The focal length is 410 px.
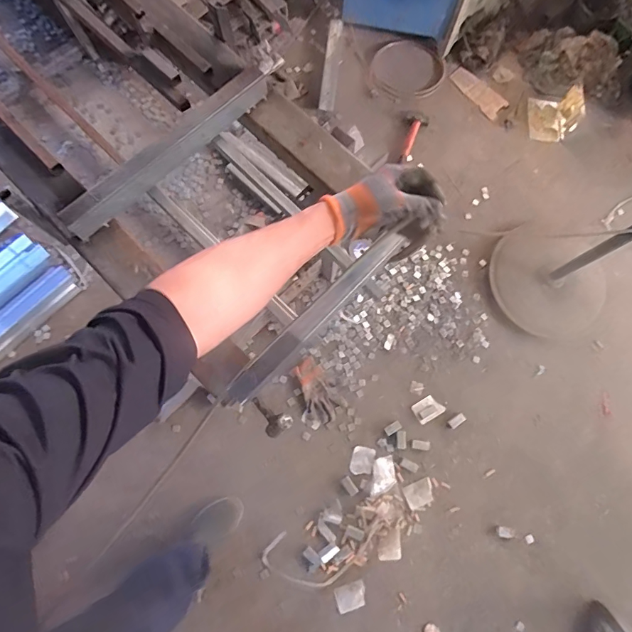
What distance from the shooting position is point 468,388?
58.46 inches

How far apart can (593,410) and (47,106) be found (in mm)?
2493

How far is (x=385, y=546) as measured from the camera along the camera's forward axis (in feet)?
4.395

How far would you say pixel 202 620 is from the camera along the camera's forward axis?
4.142ft

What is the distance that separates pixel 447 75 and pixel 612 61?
755mm

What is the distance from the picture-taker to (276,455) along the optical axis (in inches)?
55.29

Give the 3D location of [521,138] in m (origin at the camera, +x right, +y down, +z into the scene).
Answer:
(0.887, -0.764, 1.779)

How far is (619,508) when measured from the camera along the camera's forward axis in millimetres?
1384

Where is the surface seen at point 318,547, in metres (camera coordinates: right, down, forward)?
(0.007, 0.737, 1.321)

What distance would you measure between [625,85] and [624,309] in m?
1.063

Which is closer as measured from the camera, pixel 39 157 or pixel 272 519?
pixel 39 157

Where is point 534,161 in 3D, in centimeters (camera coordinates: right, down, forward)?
(92.6, -65.7, 174.8)

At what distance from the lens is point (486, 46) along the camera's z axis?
1880 millimetres

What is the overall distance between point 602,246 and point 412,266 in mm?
602

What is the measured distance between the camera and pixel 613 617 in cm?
121.8

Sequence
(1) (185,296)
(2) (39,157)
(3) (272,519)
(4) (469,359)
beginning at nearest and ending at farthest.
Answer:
(1) (185,296), (2) (39,157), (3) (272,519), (4) (469,359)

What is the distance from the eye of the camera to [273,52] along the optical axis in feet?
6.261

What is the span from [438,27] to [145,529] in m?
2.298

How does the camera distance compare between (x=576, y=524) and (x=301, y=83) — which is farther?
(x=301, y=83)

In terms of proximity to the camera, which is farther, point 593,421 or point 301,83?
point 301,83

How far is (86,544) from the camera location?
125.1 cm

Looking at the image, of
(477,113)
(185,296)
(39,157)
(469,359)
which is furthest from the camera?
(477,113)

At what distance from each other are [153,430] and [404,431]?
33.26 inches
